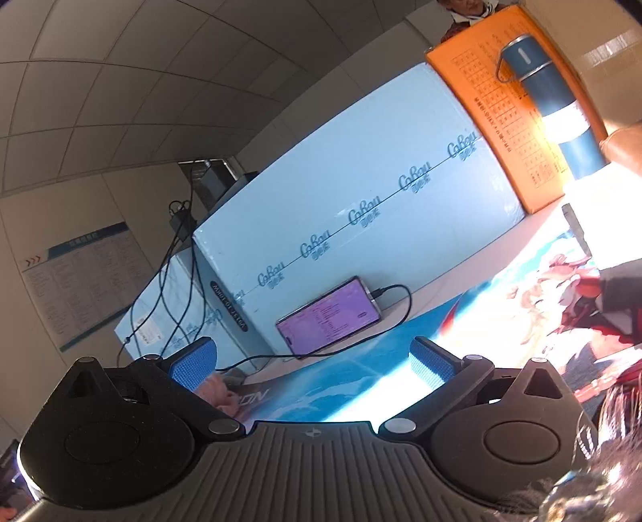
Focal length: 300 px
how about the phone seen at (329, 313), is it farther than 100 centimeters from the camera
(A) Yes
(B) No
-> (B)
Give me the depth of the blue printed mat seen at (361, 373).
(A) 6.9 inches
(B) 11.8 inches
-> (B)
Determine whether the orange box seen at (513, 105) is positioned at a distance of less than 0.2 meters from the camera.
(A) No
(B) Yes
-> (A)
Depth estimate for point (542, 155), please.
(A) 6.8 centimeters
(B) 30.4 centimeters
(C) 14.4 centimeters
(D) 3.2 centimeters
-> (B)
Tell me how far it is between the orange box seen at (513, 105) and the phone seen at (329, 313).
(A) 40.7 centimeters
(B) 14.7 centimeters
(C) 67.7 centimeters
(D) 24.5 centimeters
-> (A)
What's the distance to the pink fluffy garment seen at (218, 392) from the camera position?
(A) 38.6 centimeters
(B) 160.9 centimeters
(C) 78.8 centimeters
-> (A)
